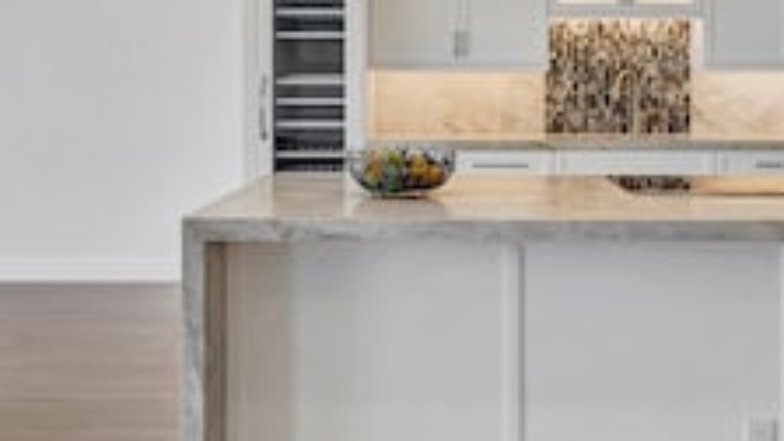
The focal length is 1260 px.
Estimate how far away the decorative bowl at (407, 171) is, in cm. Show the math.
Edge pixels: (347, 169), (455, 169)
Physical size ≈ 30.6 cm
Size in the image = 455 − 347 = 108 px
Depth = focal length × physical size / size in the image = 1260 × 30.6 / 108 = 357.0 cm
